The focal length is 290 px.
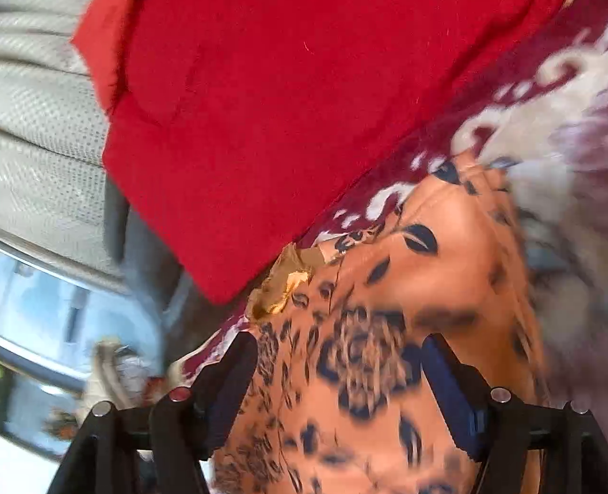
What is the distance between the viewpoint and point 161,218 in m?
0.543

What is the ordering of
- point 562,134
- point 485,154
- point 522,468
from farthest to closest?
point 485,154 → point 562,134 → point 522,468

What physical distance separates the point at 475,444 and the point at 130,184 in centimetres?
64.4

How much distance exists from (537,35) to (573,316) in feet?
0.810

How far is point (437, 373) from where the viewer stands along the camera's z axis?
0.306 ft

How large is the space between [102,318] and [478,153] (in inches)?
57.43

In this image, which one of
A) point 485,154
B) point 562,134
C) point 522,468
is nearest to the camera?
point 522,468

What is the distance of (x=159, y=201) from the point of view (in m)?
0.522

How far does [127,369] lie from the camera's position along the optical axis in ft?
2.623

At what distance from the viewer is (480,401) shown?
6.6 centimetres

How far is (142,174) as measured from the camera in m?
0.499

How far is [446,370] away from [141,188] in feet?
1.945

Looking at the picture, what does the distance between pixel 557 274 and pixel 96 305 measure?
150.0 centimetres

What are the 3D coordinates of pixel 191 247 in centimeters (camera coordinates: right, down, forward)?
(-22.1, 0.1, 55.5)

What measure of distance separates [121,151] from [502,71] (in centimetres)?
62.4

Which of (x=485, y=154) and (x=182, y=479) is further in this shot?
(x=485, y=154)

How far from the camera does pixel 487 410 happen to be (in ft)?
0.205

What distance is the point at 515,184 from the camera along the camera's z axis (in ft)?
0.548

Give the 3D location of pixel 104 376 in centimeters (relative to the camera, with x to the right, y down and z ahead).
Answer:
(-64.3, 40.1, 71.5)

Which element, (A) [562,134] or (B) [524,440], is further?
(A) [562,134]

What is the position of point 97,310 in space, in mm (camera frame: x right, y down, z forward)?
(-959, 285, 1099)

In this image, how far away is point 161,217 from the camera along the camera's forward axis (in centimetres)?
54.3
